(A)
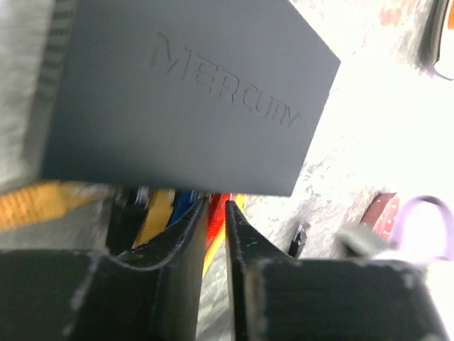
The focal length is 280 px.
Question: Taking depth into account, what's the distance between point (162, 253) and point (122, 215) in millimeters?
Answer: 49 mm.

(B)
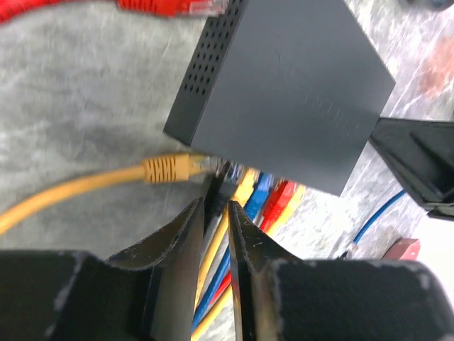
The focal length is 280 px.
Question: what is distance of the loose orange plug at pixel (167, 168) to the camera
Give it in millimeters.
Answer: 131 mm.

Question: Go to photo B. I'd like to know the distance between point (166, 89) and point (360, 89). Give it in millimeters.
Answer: 130 mm.

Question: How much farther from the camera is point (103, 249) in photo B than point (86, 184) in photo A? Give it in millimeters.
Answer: 45 mm.

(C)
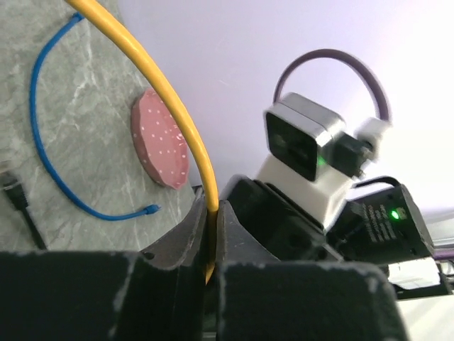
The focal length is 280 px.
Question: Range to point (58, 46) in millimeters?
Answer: 336 mm.

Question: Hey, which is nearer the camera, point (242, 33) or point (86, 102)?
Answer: Point (86, 102).

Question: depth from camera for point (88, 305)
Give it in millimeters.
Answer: 30 mm.

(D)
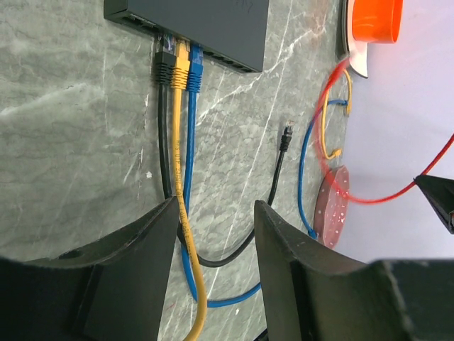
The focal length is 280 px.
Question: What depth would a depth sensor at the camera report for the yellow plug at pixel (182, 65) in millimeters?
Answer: 208 mm.

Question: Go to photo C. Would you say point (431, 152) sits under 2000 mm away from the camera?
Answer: Yes.

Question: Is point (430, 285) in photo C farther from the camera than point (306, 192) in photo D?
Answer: No.

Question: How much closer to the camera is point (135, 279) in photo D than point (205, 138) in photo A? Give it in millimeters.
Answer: 41 mm.

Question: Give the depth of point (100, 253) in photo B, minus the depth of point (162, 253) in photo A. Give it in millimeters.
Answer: 60 mm.

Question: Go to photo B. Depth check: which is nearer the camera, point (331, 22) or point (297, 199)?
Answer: Point (331, 22).

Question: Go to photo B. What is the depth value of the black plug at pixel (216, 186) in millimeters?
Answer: 154 mm.

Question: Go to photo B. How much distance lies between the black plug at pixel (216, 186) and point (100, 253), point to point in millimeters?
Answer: 68 mm.

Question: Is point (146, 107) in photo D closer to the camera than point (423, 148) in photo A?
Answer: Yes.

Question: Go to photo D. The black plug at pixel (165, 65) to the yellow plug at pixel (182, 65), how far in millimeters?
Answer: 16 mm.

